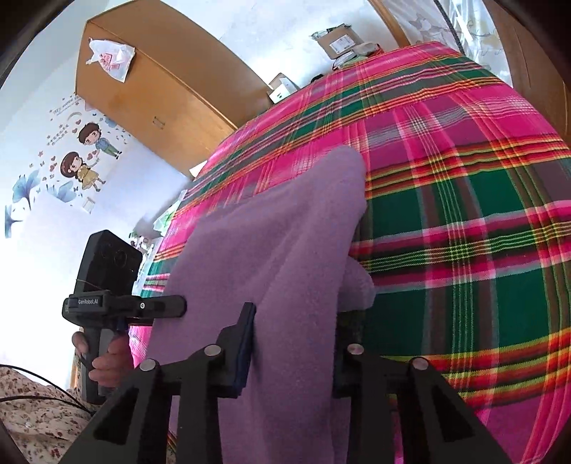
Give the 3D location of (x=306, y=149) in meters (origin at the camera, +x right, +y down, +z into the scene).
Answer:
(0.028, -0.128, 0.258)

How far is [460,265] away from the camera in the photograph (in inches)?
3.54

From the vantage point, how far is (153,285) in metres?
0.41

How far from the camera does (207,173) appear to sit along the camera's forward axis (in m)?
0.54

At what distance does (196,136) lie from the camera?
118.1cm

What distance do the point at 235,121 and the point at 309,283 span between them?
49.61 inches

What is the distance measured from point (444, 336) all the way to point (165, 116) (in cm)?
154.2

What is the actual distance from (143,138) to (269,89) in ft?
3.35

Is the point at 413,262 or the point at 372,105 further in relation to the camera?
the point at 372,105

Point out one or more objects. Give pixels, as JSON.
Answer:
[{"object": "floral-print fabric", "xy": [36, 421]}, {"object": "white plastic bag", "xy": [111, 59]}]

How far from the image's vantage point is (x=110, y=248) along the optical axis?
0.654ft

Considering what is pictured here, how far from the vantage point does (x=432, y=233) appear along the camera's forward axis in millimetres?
109

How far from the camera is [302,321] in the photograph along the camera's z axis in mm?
87

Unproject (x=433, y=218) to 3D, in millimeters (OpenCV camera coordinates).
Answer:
(93, -19, 113)

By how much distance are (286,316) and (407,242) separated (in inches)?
3.41

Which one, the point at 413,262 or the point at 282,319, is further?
the point at 413,262

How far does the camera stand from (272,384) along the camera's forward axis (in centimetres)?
8.0

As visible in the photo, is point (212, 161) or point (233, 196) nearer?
point (233, 196)
